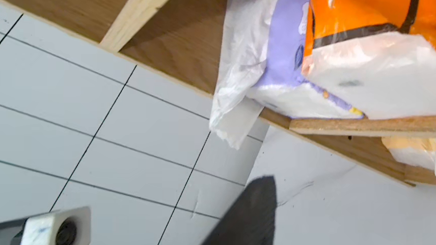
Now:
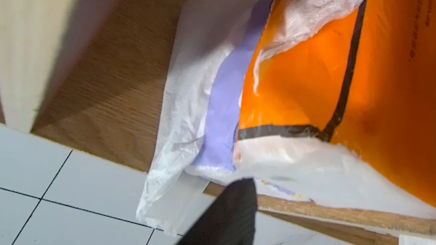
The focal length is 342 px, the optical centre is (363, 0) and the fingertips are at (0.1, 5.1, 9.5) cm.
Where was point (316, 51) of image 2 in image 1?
out of view
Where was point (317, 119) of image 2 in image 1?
[394, 19]
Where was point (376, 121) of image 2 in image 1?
out of view
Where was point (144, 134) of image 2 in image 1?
[208, 61]
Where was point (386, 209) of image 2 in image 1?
out of view
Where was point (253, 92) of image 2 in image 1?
[327, 6]
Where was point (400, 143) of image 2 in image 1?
out of view
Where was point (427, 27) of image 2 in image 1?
out of view
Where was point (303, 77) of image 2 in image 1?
out of view
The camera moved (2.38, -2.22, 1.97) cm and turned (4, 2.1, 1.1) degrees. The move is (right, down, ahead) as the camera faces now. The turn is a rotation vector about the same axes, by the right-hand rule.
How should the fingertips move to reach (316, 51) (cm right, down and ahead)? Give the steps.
Same point in image 1: out of view, so can't triangulate
Estimated depth ≈ 14.1 cm
Right of the camera ≈ -1.9 cm
Down from the camera ≈ 1.9 cm
Offset = (right, down, depth) - fingertips = (-1.9, 1.9, 14.1) - (0.1, 5.1, 9.5) = (-2.0, -3.2, 4.6) cm
Between the fingers? no
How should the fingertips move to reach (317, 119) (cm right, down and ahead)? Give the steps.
Same point in image 1: (394, 19)
Lens distortion: small, but non-square pixels can throw off triangulation
Estimated depth ≈ 12.6 cm
Right of the camera ≈ -1.7 cm
Down from the camera ≈ 4.1 cm
Offset = (right, down, depth) - fingertips = (-1.7, 4.1, 12.6) - (0.1, 5.1, 9.5) = (-1.8, -1.0, 3.1) cm
Between the fingers? no
